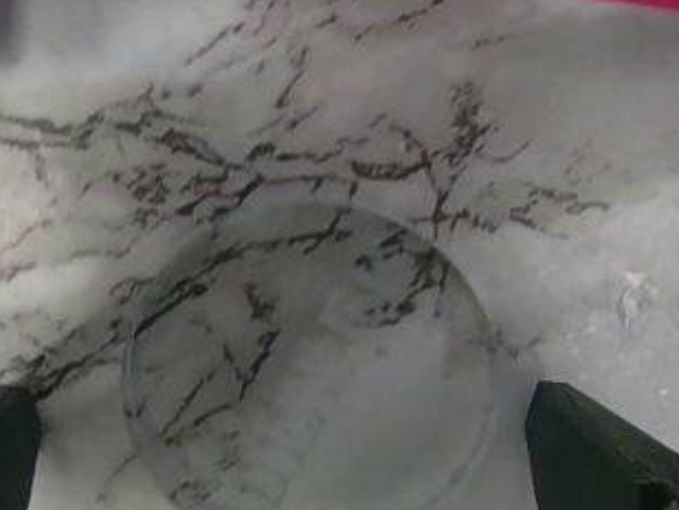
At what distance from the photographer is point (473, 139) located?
0.145 metres

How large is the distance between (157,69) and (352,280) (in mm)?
43

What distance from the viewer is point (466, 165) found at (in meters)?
0.145

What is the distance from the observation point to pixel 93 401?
0.498ft

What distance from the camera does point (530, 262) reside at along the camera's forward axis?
0.148 meters

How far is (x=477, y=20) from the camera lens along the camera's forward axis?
14.1cm

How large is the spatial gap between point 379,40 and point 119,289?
55mm

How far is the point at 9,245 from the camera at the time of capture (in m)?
0.147

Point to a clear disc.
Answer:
(306, 368)

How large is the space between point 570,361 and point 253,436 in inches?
2.04

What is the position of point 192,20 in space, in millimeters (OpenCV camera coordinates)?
(-22, -34, 141)

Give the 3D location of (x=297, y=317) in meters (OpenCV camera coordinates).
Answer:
(-0.007, 0.010, 0.149)

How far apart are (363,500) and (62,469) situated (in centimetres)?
5.0

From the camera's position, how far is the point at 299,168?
145 millimetres

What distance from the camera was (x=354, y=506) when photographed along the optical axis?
0.512 feet
